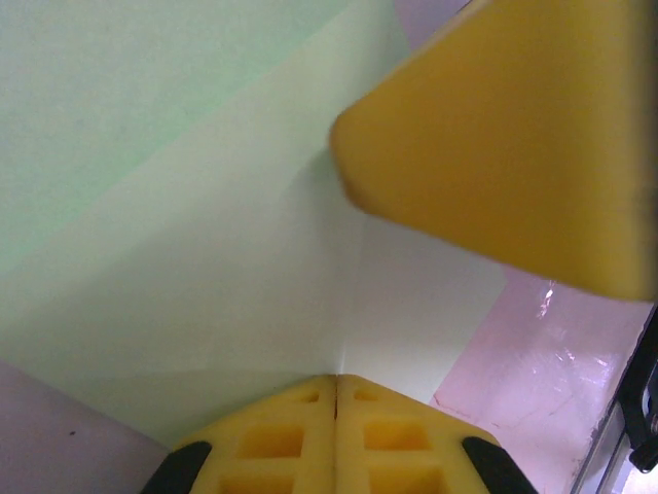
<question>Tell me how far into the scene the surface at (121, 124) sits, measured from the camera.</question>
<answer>6.4 cm</answer>
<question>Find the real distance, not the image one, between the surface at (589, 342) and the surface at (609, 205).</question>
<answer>18.3 cm</answer>
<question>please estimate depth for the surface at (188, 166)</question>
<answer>7.1 cm</answer>
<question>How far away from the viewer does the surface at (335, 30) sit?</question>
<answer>8.7 cm</answer>
